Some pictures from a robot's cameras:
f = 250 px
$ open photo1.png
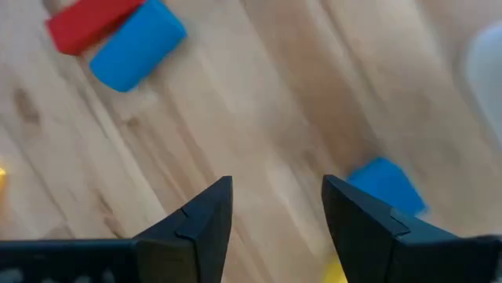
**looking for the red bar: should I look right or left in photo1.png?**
Left.

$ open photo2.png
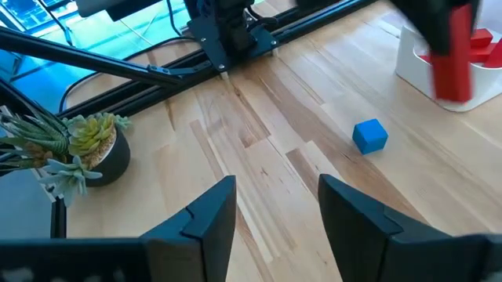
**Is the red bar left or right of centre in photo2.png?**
Right.

